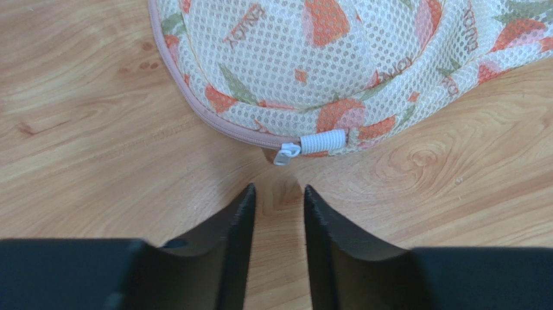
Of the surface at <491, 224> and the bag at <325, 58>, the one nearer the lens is the bag at <325, 58>.
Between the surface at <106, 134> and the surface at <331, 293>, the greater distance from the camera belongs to the surface at <106, 134>.
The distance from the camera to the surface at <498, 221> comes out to 16.8 centimetres.
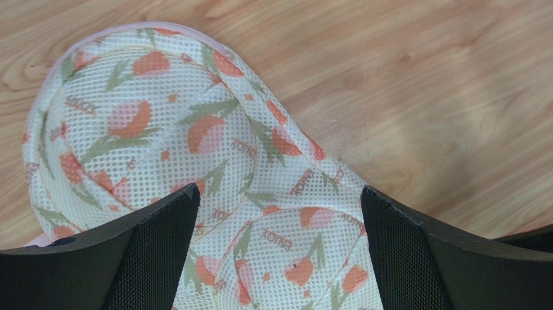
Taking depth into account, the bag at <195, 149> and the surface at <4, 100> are 15.4 centimetres apart.
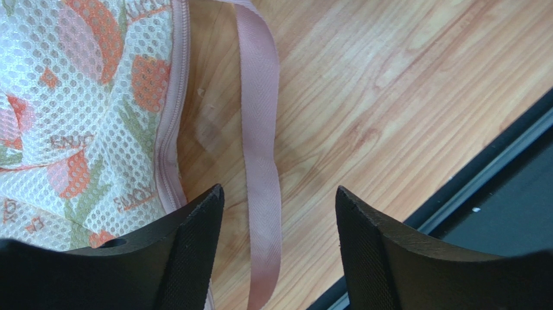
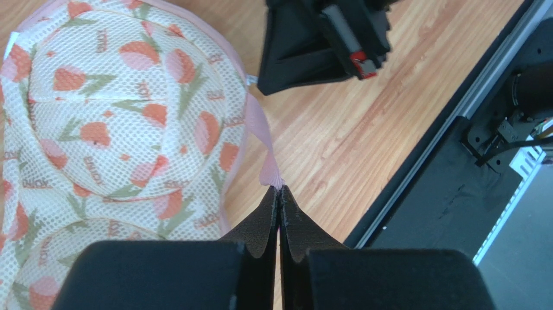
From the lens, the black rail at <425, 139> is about 31.0 centimetres away.
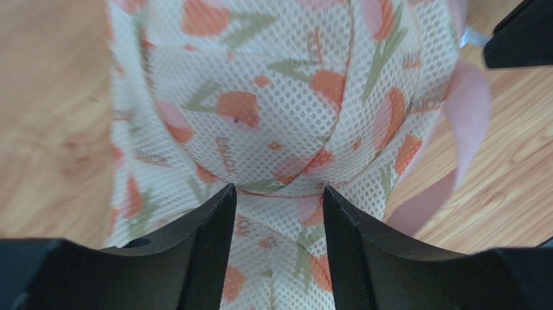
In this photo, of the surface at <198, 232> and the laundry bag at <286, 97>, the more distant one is the laundry bag at <286, 97>.
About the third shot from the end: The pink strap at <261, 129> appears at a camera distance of 15.9 centimetres.
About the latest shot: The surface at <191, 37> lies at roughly 12.1 centimetres from the camera.
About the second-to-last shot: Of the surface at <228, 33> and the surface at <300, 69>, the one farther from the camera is the surface at <228, 33>.
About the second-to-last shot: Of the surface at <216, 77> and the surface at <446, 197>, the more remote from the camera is the surface at <446, 197>.
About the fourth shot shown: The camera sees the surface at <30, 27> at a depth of 19.0 centimetres.
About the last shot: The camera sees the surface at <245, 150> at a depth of 13.9 centimetres.
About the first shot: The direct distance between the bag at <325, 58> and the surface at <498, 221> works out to 14.6 centimetres.
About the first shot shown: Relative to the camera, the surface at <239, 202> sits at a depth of 11.5 centimetres.
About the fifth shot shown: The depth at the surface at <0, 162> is 17.7 centimetres.
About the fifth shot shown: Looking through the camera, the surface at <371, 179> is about 14.8 centimetres away.
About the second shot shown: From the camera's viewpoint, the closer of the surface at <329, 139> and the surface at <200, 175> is the surface at <200, 175>.
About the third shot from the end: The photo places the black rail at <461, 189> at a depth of 17.2 centimetres.
